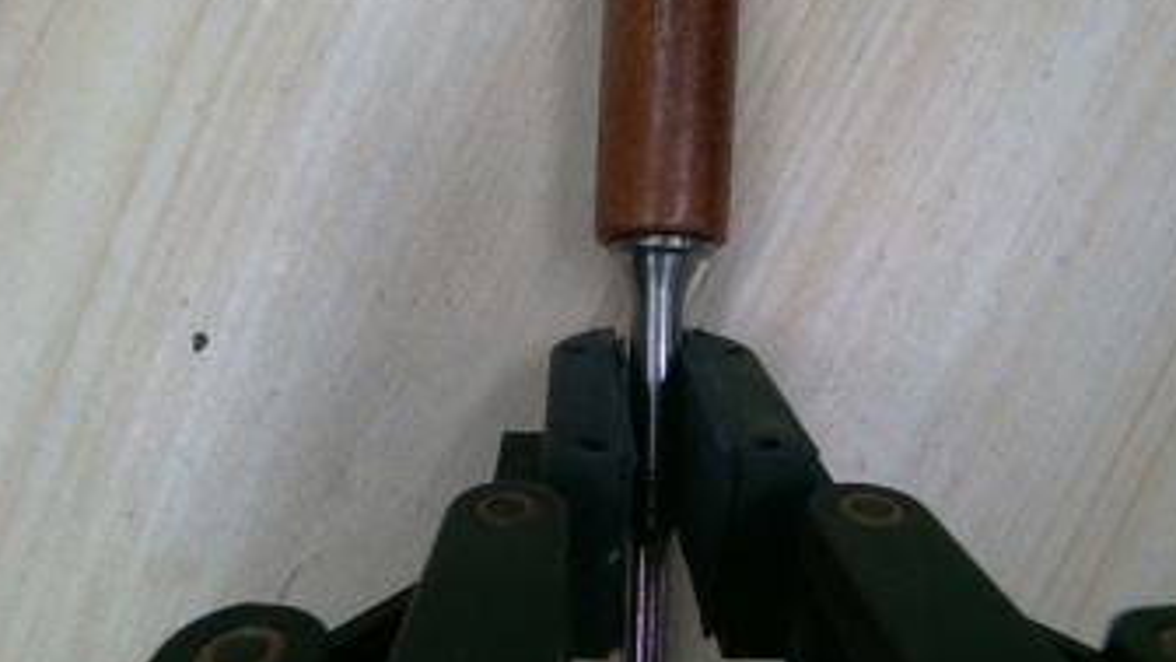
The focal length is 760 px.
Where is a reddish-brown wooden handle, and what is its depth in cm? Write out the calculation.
Location: (670, 12)
Endpoints: (603, 107), (729, 112)
Apparent size = sqrt((729 - 603)^2 + (112 - 107)^2) = 126 px
Real size ≈ 1.5 cm
Depth = focal length * real size / apparent size = 760 * 1.5 / 126 = 9.0 cm
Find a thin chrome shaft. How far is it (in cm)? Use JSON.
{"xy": [670, 257], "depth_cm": 9.1}
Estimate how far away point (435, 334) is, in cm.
11.2
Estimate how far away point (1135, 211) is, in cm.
11.1
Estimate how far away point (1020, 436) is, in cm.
11.3
